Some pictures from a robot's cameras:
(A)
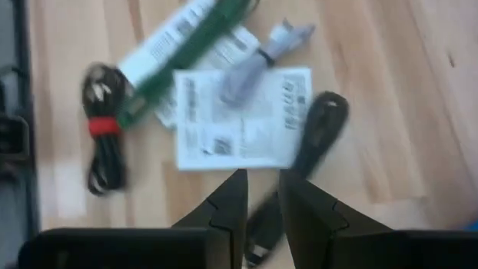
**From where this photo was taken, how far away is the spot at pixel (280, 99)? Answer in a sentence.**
I'd estimate 21cm.

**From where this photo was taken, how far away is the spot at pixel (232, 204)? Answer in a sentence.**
It's 7cm away.

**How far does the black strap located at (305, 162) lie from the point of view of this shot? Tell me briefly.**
19cm or so.

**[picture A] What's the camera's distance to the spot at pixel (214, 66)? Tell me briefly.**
23cm.

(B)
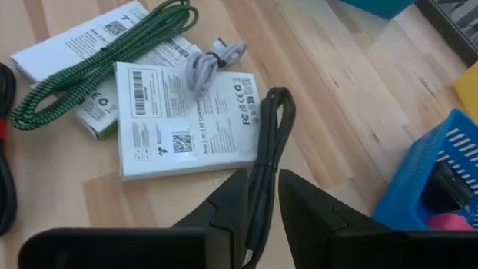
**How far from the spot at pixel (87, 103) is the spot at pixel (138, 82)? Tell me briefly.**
Roughly 4cm.

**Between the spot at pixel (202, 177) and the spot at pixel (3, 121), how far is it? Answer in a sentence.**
My estimate is 13cm.

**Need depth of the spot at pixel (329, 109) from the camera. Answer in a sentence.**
That's 27cm.

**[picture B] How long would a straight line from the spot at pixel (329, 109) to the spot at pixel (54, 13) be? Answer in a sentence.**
I'd say 28cm.

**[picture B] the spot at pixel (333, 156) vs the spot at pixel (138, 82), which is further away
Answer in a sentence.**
I think the spot at pixel (333, 156).

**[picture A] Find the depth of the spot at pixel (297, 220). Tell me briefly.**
Somewhere near 8cm.

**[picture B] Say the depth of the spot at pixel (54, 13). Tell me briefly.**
Close to 22cm.

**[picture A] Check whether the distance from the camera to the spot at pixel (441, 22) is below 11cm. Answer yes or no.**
No

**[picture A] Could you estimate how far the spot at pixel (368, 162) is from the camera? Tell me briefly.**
Looks like 21cm.

